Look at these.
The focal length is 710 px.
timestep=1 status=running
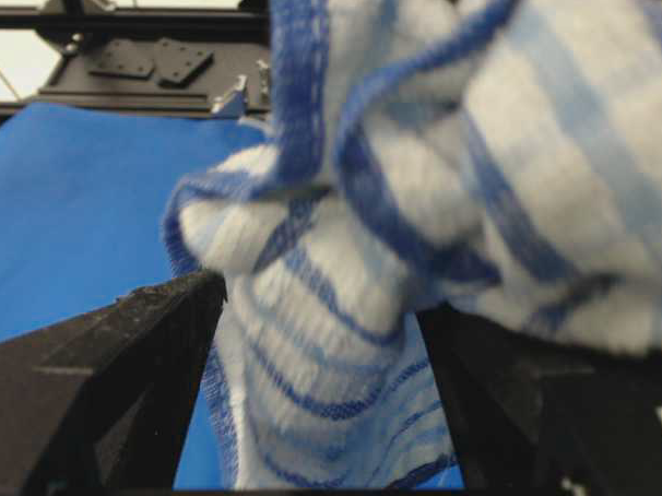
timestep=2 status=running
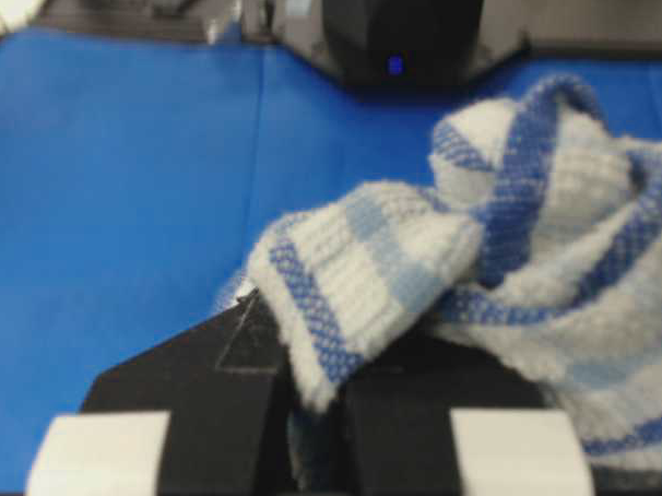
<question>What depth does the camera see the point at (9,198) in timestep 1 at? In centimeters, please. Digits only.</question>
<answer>52.0</answer>
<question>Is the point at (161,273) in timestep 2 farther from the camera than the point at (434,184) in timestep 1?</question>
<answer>Yes.</answer>
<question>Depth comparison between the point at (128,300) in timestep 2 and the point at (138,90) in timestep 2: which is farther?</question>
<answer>point at (138,90) in timestep 2</answer>
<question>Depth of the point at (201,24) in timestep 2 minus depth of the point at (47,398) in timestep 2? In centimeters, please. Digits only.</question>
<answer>21.8</answer>
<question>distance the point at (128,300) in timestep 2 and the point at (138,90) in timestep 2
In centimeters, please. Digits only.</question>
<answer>19.1</answer>
